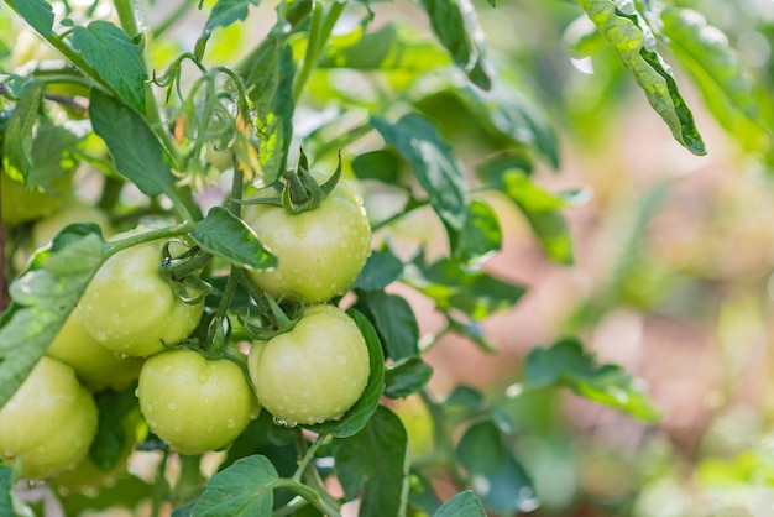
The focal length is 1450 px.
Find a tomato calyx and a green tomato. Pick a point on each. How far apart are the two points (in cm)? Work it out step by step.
Tomato calyx: at (301, 188), depth ≈ 67.5 cm
Green tomato: at (313, 246), depth ≈ 67.6 cm
Gap across the image ≈ 2.8 cm
Depth gap = 67.6 − 67.5 = 0.1 cm
Distance = √(gap across the image² + depth gap²) = √(2.8² + 0.1²) = 2.8 cm
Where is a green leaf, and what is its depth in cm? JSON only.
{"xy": [273, 108], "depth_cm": 63.0}
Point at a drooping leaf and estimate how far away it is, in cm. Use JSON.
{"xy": [716, 73], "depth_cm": 85.6}
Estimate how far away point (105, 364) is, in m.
0.76
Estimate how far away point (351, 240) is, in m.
0.69
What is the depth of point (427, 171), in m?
0.82
